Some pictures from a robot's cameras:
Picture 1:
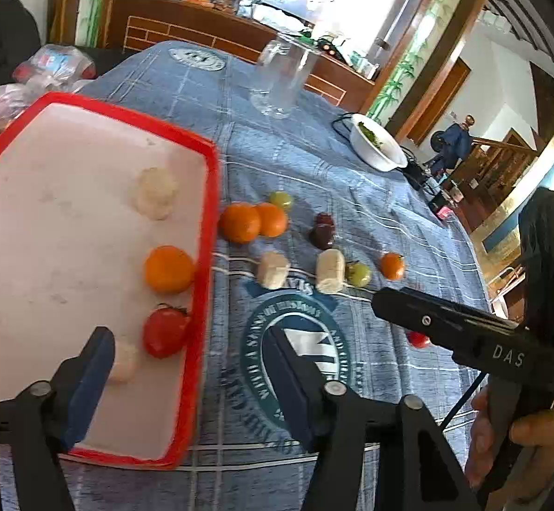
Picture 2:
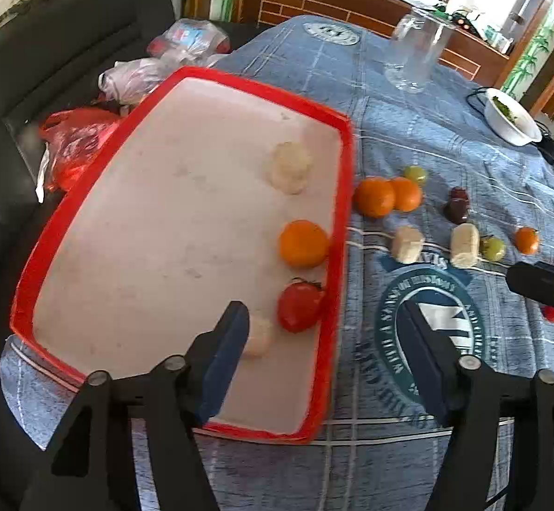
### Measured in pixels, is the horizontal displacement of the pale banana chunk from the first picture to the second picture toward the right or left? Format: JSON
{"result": "right"}

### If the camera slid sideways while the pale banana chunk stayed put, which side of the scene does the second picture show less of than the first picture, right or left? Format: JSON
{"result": "right"}

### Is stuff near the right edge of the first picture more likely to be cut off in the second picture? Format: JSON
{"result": "yes"}

